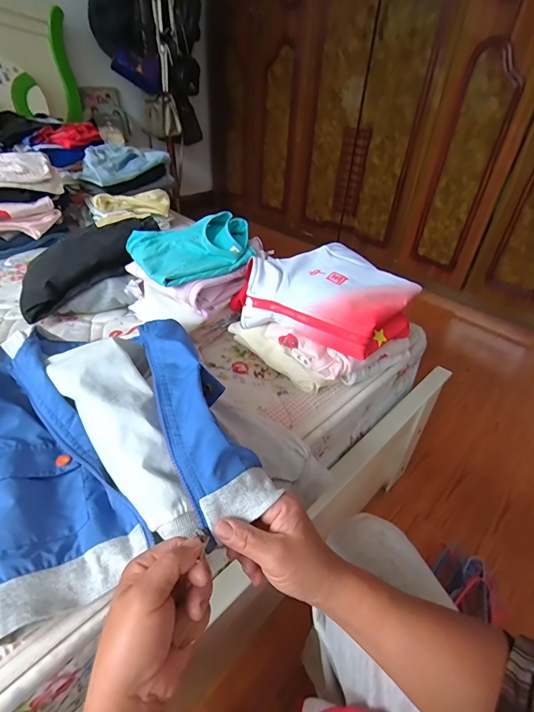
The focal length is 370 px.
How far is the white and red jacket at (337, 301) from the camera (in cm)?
64.3
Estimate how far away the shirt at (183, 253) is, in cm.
65.3
